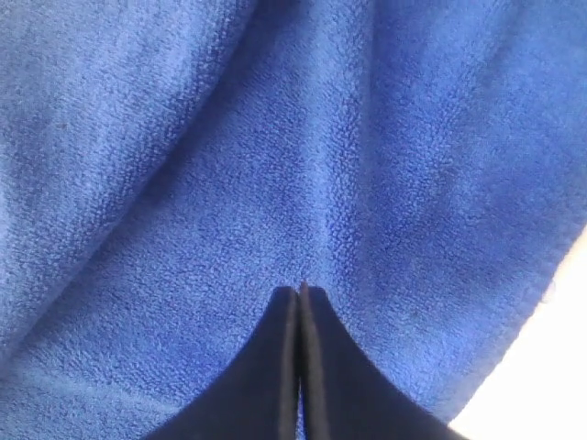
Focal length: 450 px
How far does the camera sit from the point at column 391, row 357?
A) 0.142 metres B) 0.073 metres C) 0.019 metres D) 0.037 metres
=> A
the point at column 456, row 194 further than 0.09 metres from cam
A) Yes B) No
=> A
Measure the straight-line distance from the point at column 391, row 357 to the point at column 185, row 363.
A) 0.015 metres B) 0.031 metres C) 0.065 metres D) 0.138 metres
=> C
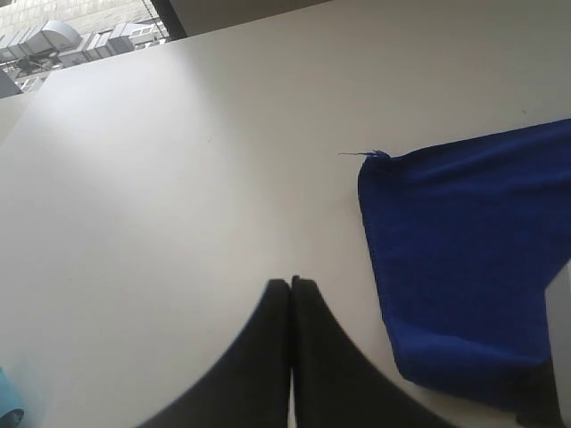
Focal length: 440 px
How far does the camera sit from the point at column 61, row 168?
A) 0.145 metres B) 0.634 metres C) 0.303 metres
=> B
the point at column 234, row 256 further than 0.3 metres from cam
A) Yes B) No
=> A
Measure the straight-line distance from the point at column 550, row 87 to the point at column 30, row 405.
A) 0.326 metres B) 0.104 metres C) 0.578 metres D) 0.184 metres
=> C
